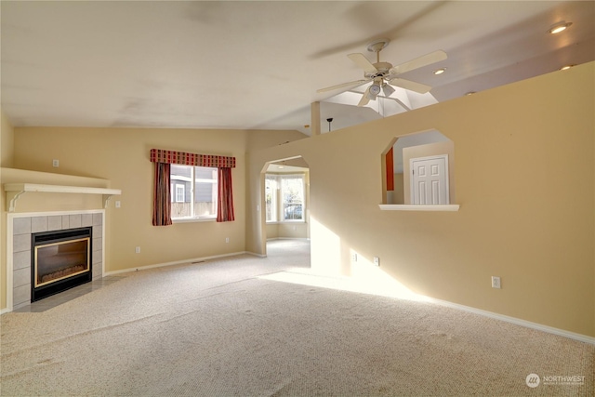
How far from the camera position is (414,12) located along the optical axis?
93.0 inches

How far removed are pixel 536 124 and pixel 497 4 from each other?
43.5 inches

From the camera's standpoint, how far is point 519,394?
5.66 ft

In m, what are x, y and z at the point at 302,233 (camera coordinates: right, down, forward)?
(0.17, 1.19, 9.24)

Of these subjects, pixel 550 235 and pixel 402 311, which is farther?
pixel 402 311

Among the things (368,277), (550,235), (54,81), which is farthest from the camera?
(368,277)

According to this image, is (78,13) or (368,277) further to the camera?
(368,277)

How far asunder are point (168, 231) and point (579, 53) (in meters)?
6.82

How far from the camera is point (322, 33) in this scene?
253cm

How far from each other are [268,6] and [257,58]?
0.81m

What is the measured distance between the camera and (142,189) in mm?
5164

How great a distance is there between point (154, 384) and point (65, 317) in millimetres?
1928

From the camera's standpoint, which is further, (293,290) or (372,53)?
(293,290)

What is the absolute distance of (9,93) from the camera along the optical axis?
3.12m

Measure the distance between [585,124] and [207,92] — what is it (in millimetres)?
3951

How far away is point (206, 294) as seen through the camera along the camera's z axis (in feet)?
12.1

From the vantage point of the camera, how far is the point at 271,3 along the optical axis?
2.04 meters

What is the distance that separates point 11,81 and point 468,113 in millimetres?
4810

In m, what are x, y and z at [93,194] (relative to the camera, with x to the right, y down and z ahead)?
(-3.35, -0.06, 4.50)

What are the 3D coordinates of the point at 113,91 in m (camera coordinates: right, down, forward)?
(-2.22, -1.29, 3.31)

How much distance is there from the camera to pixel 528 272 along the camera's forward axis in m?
2.59

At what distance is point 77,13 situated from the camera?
1931 mm

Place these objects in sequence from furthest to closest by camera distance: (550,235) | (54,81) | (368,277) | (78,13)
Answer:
(368,277), (54,81), (550,235), (78,13)
